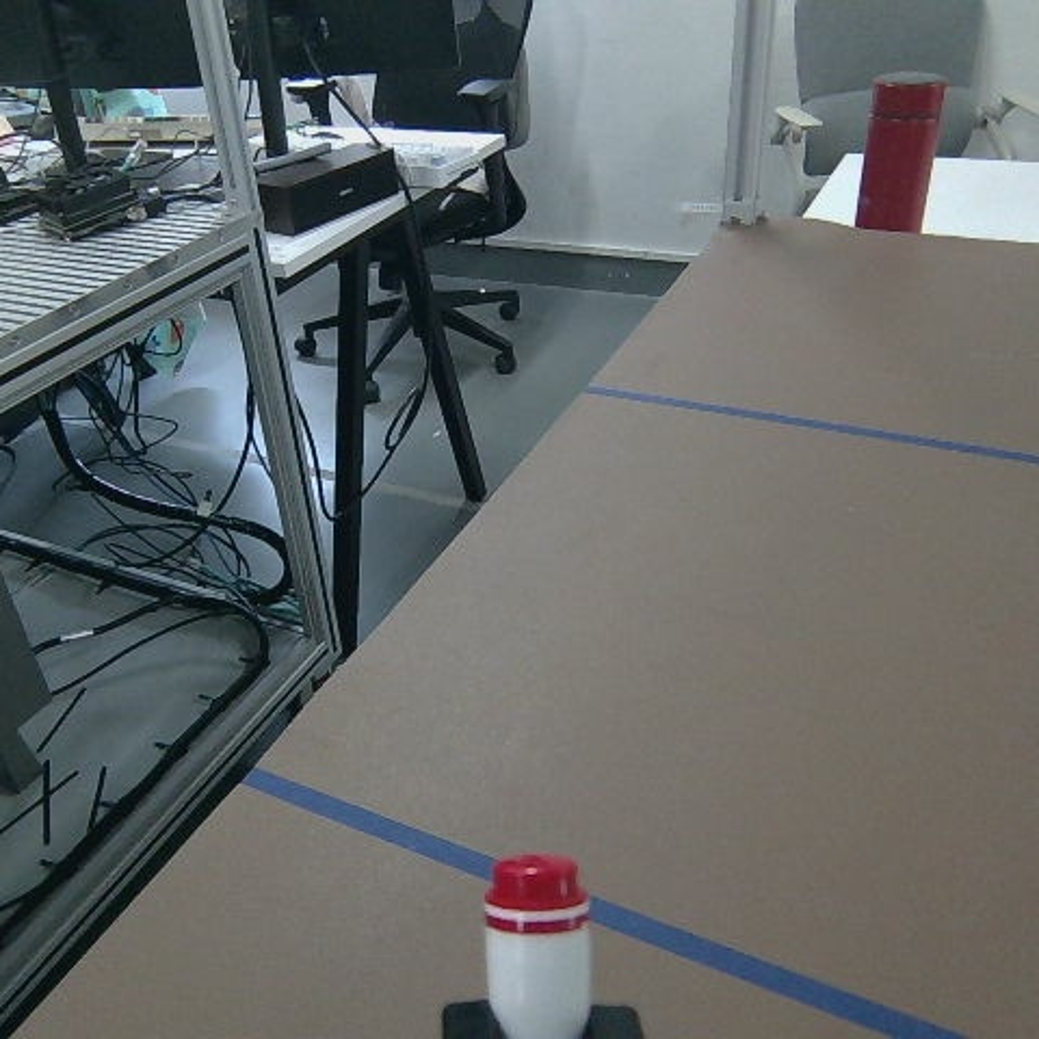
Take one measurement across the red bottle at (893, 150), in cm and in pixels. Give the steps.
True span: about 6.1 cm
Opposite edges: (867, 147), (934, 155)
Span in pixels = sqrt((934 - 867)^2 + (155 - 147)^2) = 67 px
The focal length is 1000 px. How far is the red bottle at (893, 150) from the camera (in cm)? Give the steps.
Distance from the camera = focal length * true span / span in pixels = 1000 * 6.1 / 67 = 91.0 cm
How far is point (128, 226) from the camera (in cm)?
125.3
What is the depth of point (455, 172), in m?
1.572
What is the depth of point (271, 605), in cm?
169.5
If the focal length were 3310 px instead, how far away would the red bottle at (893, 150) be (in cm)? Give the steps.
Distance from the camera = focal length * true span / span in pixels = 3310 * 6.1 / 67 = 301.4 cm
